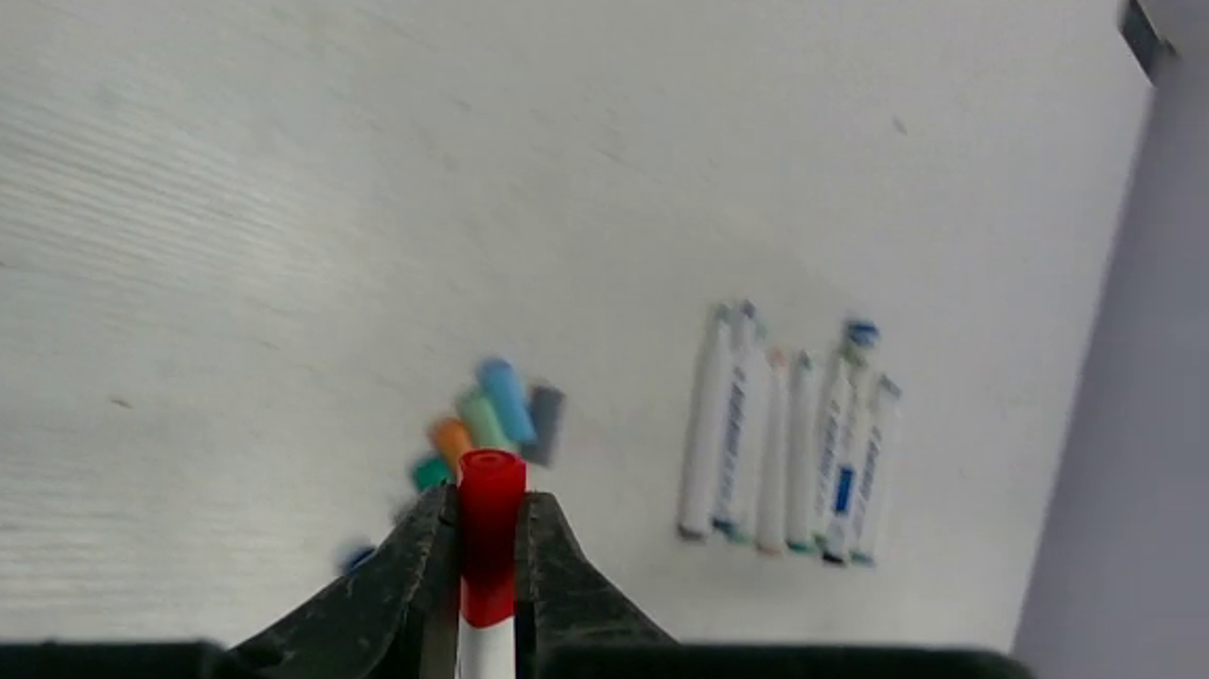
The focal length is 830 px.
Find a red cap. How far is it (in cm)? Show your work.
Location: (489, 472)
Edges: (492, 449), (492, 623)
Apparent size = 623 − 449 = 174 px
Actual size ≈ 3.0 cm
Depth = focal length × actual size / apparent size = 830 × 3.0 / 174 = 14.3 cm
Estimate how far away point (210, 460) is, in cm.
24.9
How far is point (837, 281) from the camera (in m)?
0.445
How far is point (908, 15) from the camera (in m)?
0.443
